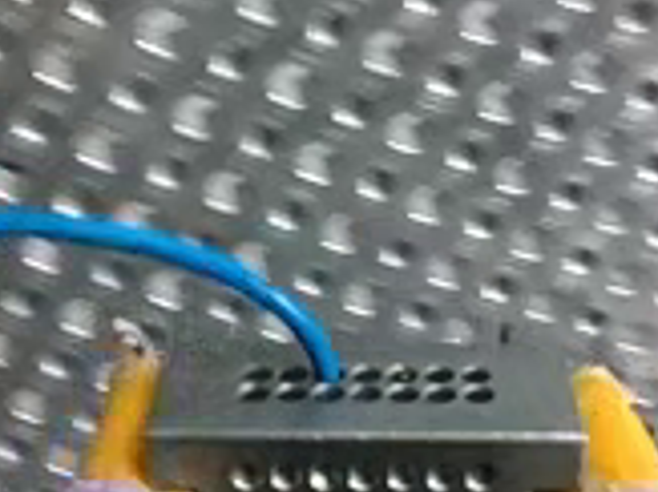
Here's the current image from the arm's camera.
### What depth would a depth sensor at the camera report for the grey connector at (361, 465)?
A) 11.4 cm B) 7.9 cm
A) 11.4 cm

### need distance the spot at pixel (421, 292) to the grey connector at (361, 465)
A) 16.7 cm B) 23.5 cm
A) 16.7 cm

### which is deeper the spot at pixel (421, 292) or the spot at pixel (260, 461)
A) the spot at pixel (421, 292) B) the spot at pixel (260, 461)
A) the spot at pixel (421, 292)

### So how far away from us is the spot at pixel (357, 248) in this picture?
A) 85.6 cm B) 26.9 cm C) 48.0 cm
B) 26.9 cm

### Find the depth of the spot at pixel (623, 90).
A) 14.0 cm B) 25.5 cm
B) 25.5 cm

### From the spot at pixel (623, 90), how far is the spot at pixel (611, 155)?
1.7 cm

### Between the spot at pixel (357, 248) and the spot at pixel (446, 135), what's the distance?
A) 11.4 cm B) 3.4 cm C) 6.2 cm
B) 3.4 cm

